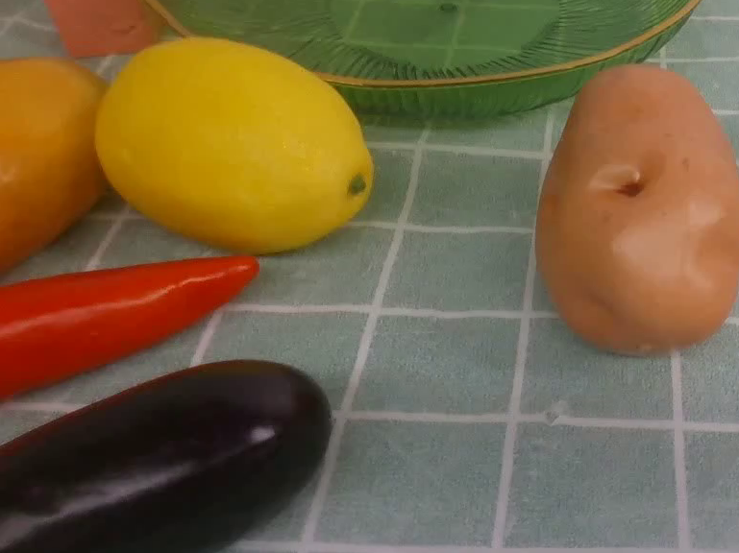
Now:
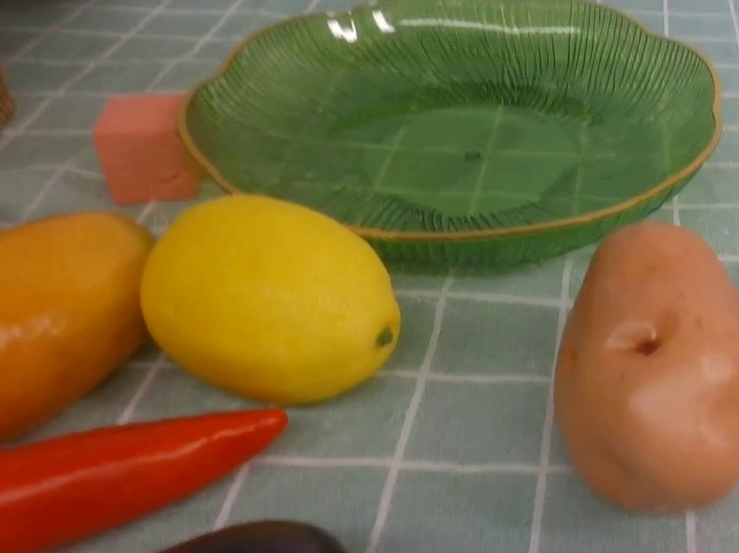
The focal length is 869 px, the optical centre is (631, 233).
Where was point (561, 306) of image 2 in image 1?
[543, 158]
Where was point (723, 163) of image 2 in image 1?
[713, 16]
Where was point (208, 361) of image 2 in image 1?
[170, 207]
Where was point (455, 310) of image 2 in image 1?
[433, 163]
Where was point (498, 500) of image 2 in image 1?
[480, 347]
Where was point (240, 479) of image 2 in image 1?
[213, 325]
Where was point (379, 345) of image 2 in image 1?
[351, 192]
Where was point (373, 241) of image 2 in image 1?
[341, 88]
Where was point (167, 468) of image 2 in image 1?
[134, 314]
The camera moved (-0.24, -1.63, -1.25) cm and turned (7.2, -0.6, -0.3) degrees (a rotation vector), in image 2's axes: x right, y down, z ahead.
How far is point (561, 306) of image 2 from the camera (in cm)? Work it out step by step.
Same point in image 1: (543, 158)
Lens distortion: small
With the camera's turn undone = (543, 158) rotated by (-7.2, 0.6, 0.3) degrees = (553, 267)
Disparity in y = 267 − 306 = -39 px
Pixels from centre = 267 − 233 = 34 px
Depth = (focal length × move down − pixels from centre × move ahead) / disparity = (869 × (-1.63) − 34 × (-1.25)) / (-39) = (-1416.47 − (-42.5)) / (-39) = -1373.97 / (-39) = 35.2 cm
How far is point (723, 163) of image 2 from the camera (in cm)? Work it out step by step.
Same point in image 1: (713, 16)
Lens distortion: small
With the camera's turn undone = (713, 16) rotated by (-7.2, 0.6, 0.3) degrees = (721, 129)
Disparity in y = 129 − 163 = -34 px
Pixels from centre = 129 − 233 = -104 px
Depth = (focal length × move down − pixels from centre × move ahead) / disparity = (869 × (-1.63) − (-104) × (-1.25)) / (-34) = (-1416.47 − 130) / (-34) = -1546.47 / (-34) = 45.5 cm
